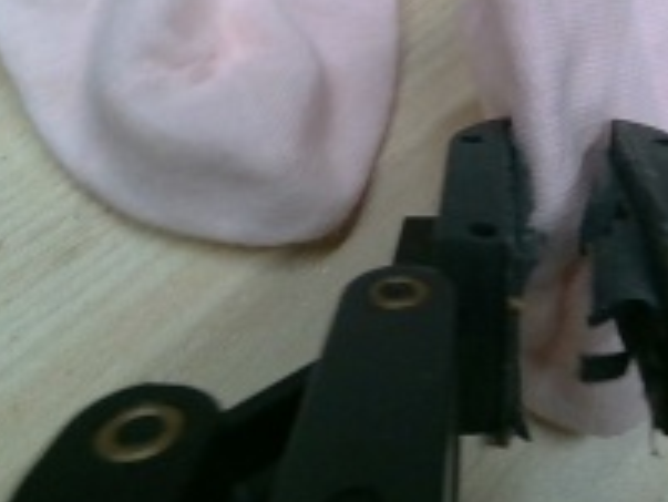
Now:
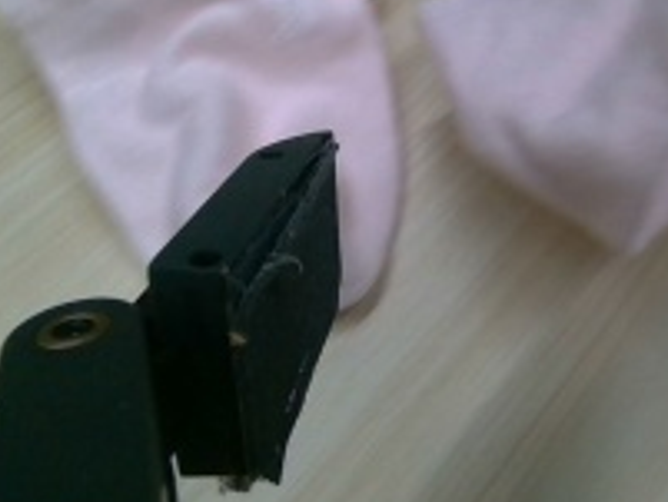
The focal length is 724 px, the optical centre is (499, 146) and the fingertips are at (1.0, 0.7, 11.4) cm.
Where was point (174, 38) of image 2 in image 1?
out of view
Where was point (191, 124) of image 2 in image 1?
out of view
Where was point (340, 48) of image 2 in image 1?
out of view
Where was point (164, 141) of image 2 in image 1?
out of view
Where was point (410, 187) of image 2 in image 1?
[403, 95]
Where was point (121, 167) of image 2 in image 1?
[21, 1]
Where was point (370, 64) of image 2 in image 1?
out of view
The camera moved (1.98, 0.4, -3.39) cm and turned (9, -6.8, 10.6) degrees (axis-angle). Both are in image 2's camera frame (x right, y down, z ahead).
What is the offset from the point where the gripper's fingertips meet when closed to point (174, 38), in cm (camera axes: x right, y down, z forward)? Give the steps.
Match in image 1: out of view, so can't triangulate
Estimated depth ≈ 16.9 cm
Right of the camera = (x − centre x) × depth / focal length = (174 − 499) × 16.9 / 724 = -7.6 cm
Down from the camera = (y − centre y) × depth / focal length = (38 − 146) × 16.9 / 724 = -2.5 cm
Offset = (right, down, depth) − fingertips = (-7.6, -2.5, 16.9) − (1.0, 0.7, 11.4) = (-8.6, -3.2, 5.5) cm
Between the fingers? no
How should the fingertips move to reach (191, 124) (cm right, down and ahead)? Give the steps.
Match in image 1: out of view, so can't triangulate
Estimated depth ≈ 16.0 cm
Right of the camera = (x − centre x) × depth / focal length = (191 − 499) × 16.0 / 724 = -6.8 cm
Down from the camera = (y − centre y) × depth / focal length = (124 − 146) × 16.0 / 724 = -0.5 cm
Offset = (right, down, depth) − fingertips = (-6.8, -0.5, 16.0) − (1.0, 0.7, 11.4) = (-7.8, -1.2, 4.6) cm
Between the fingers? no
